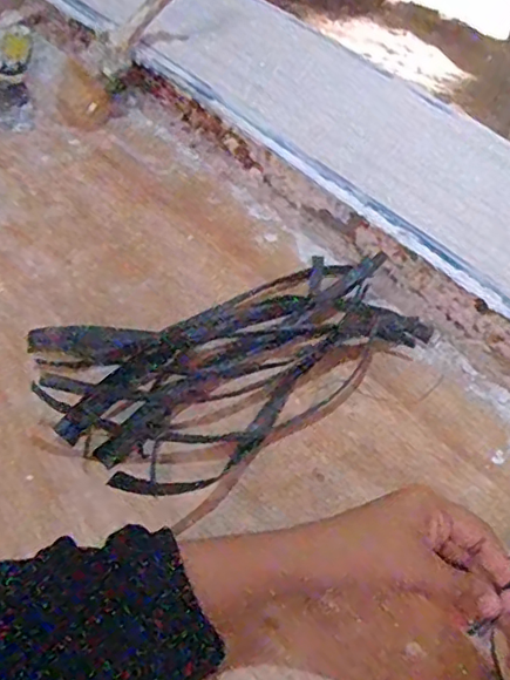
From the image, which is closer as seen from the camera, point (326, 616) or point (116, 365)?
point (326, 616)

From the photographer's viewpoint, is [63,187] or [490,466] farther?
[63,187]

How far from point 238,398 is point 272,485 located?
0.08m

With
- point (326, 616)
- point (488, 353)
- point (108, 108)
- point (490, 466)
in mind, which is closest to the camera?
point (326, 616)

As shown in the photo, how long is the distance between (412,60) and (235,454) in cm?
255.8

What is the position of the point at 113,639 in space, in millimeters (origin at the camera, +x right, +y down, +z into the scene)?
(-83, 175, 382)

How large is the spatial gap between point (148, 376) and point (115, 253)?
154mm

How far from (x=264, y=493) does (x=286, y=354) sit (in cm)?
12.8

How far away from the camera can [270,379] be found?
0.53 m

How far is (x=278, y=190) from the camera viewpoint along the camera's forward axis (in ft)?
2.23

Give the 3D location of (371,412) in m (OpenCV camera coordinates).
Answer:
(0.091, 0.057, 0.517)

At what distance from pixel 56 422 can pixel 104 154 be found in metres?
0.34

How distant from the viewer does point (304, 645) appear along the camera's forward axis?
392mm

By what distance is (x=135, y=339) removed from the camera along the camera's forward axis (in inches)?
20.93

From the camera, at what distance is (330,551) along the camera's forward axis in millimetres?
398

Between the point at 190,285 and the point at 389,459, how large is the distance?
0.23 meters

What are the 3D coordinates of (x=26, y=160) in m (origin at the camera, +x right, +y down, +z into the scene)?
(-0.232, -0.183, 0.697)

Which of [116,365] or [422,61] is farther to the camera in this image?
[422,61]

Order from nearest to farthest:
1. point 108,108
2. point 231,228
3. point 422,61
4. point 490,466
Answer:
point 490,466
point 231,228
point 108,108
point 422,61

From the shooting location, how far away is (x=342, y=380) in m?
0.53

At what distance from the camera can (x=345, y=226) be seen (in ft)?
2.08

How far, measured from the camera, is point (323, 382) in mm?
531

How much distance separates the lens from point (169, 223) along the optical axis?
0.65 m
